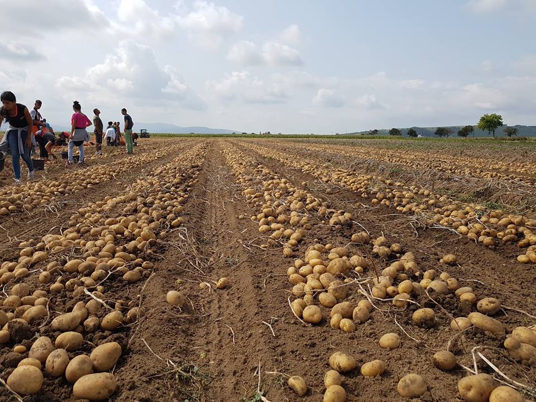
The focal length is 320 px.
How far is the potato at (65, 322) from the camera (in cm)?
227.0
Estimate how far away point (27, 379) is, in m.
1.759
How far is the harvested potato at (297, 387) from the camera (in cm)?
183.3
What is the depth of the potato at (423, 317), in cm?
229.7
